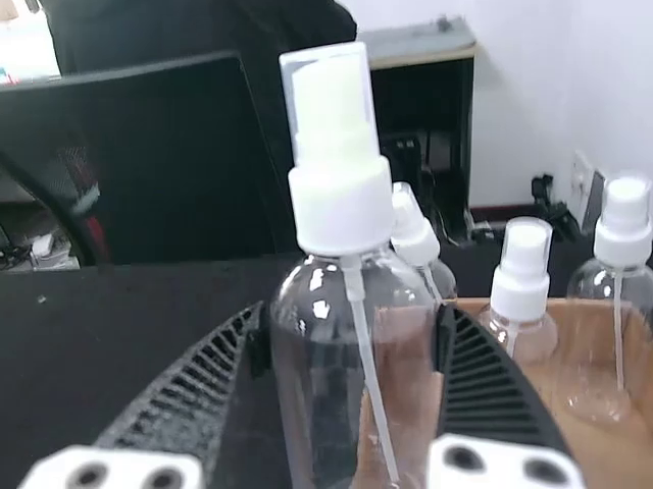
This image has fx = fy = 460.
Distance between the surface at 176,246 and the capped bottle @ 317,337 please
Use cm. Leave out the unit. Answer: 66.6
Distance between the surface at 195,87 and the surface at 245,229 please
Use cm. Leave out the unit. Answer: 23.0
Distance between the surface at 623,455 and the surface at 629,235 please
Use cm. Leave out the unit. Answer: 12.8
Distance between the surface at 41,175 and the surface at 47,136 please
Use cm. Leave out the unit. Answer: 8.1
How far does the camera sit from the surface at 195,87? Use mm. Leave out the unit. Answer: 566
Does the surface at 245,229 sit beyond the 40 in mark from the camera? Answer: no
